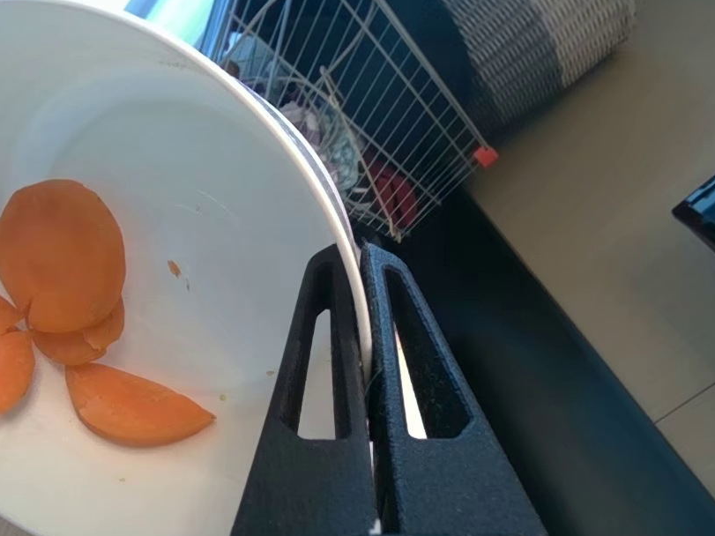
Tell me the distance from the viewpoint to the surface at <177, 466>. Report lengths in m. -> 0.153m
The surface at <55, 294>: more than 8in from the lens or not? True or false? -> false
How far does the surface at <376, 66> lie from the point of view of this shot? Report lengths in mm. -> 853mm
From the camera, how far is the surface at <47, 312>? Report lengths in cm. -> 14.3cm
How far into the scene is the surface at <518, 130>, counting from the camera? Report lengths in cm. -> 109.0cm
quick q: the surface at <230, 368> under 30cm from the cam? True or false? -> true
